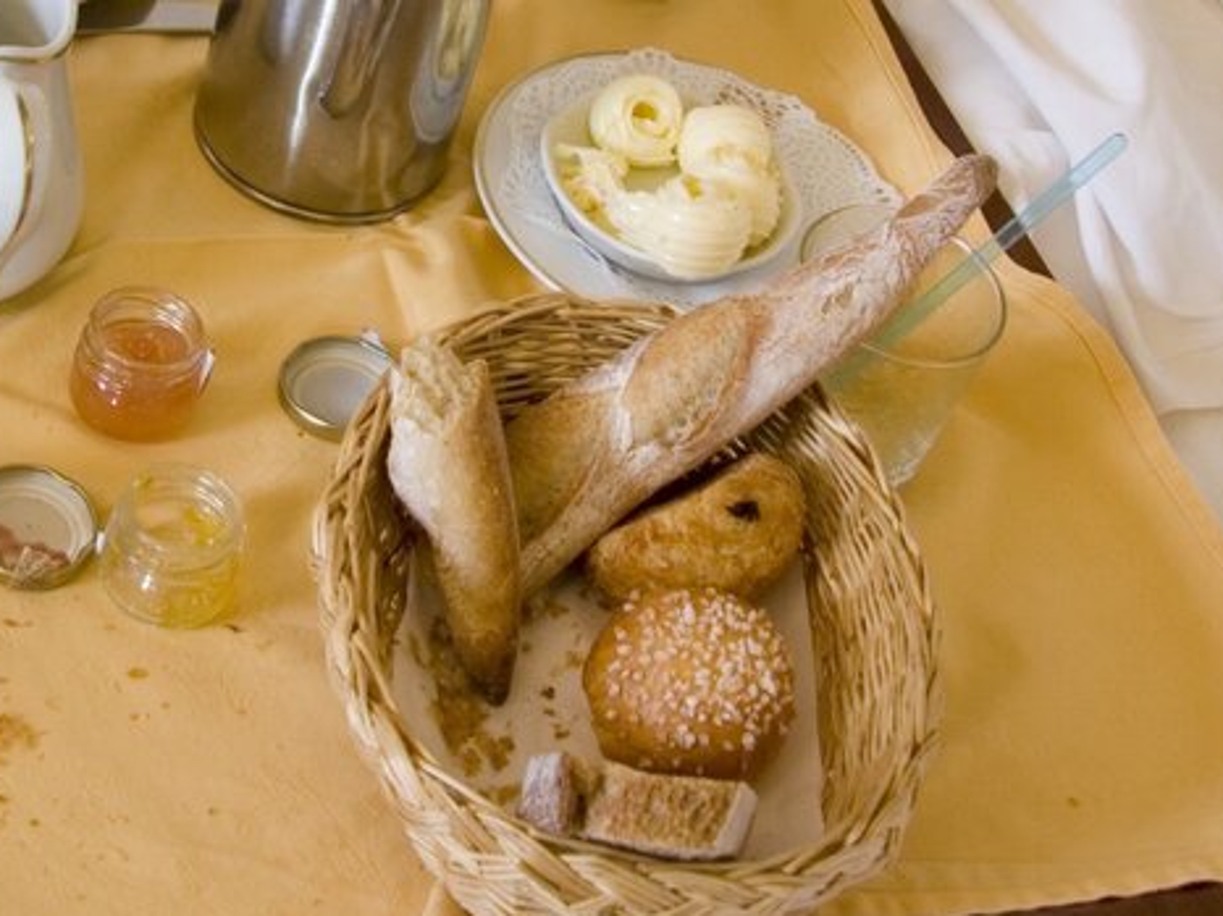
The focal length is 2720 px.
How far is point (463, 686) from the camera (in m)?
0.812
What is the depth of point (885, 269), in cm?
80.4
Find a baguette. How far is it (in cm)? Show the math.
Position in the image: (712, 376)
Edge pixels: (518, 518), (990, 177)
Size in the image = sqrt((990 - 518)^2 + (518 - 177)^2) = 582 px
True size: about 17.4 cm
Depth = focal length * true size / size in the image = 2720 * 17.4 / 582 = 81.3 cm
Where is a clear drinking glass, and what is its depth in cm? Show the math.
Position in the image: (914, 358)
Edge pixels: (888, 211), (906, 481)
Size in the image = sqrt((906 - 888)^2 + (481 - 211)^2) = 271 px
True size: about 8.7 cm
Depth = focal length * true size / size in the image = 2720 * 8.7 / 271 = 87.3 cm
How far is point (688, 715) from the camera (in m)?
0.767
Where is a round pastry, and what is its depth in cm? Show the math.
Position in the image: (688, 683)
Edge pixels: (583, 670), (793, 696)
Size in the image = sqrt((793 - 583)^2 + (696 - 670)^2) = 212 px
True size: about 6.0 cm
Depth = focal length * true size / size in the image = 2720 * 6.0 / 212 = 77.0 cm
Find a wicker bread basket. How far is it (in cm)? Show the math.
Position in the image: (618, 883)
Edge pixels: (371, 400), (843, 888)
Size in the image = sqrt((843 - 371)^2 + (888 - 400)^2) = 679 px
True size: about 18.8 cm
Depth = focal length * true size / size in the image = 2720 * 18.8 / 679 = 75.3 cm
